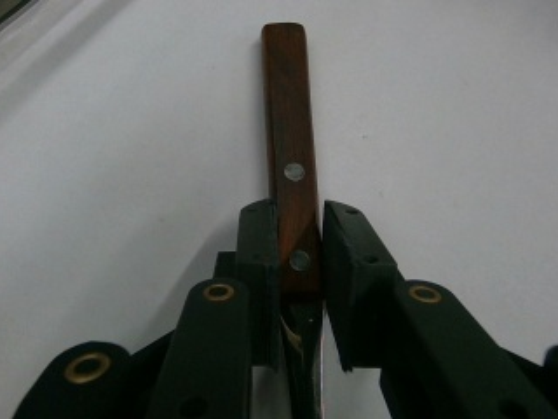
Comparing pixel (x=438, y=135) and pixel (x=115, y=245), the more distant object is pixel (x=438, y=135).
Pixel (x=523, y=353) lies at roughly 10.9 cm from the camera.
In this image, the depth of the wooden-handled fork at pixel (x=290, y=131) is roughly 10.1 cm.
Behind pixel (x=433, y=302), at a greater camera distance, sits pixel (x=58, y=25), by 7.1 cm.
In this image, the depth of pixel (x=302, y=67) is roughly 11.2 cm.
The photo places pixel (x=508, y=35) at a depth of 15.5 cm.
